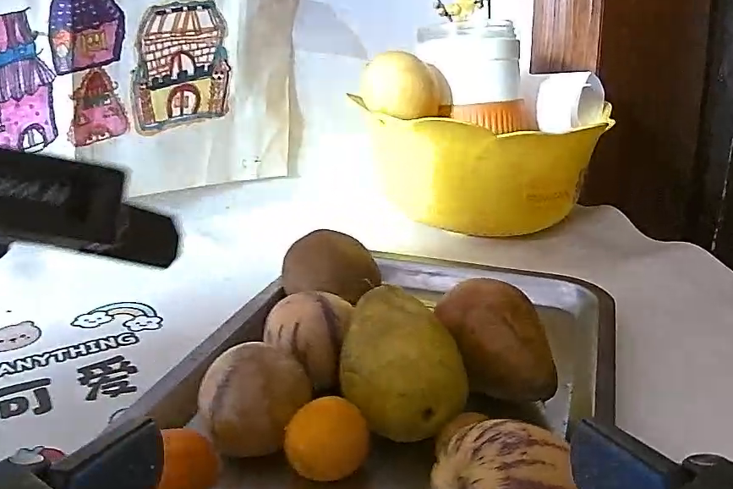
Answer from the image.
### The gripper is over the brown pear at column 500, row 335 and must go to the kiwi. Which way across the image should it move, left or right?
left

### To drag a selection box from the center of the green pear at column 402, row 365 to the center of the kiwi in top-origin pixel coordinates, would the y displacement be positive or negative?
negative

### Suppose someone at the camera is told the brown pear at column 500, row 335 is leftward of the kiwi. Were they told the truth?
no

